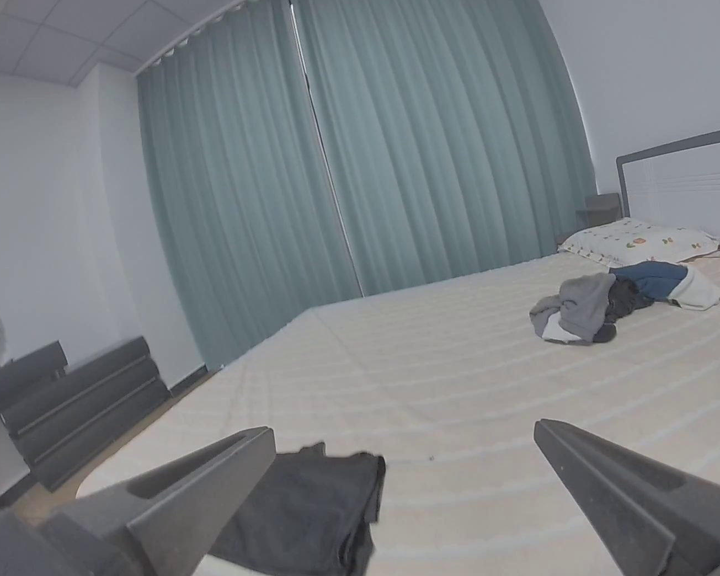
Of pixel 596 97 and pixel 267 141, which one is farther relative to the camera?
pixel 267 141

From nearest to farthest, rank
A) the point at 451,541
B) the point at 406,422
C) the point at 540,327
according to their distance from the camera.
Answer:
the point at 451,541, the point at 406,422, the point at 540,327

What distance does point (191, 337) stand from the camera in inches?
92.72

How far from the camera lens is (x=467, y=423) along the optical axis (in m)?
0.43

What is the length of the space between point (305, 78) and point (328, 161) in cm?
62.8

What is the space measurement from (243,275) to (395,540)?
209.4 cm

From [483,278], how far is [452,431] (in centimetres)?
104.0

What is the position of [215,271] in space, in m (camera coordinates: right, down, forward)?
(-1.154, -0.127, 2.181)

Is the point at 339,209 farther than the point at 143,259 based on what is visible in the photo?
No

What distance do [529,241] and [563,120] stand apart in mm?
830

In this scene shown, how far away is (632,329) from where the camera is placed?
46.5 cm

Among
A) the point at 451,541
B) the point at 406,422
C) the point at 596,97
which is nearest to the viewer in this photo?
the point at 451,541

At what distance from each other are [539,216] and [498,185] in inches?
13.11

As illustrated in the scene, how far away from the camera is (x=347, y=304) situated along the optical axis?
1.61 meters

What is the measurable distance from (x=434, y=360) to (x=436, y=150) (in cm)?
139.8

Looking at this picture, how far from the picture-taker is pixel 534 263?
1289 millimetres

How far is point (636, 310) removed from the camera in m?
0.52

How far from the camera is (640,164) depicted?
925mm

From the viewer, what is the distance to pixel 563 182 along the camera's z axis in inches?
58.14

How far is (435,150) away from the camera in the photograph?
5.240ft

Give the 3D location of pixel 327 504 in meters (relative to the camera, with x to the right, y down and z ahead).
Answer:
(-0.052, 0.294, 0.337)

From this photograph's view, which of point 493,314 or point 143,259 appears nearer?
point 493,314

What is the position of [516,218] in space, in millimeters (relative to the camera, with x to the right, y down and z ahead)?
(961, -432, 1577)
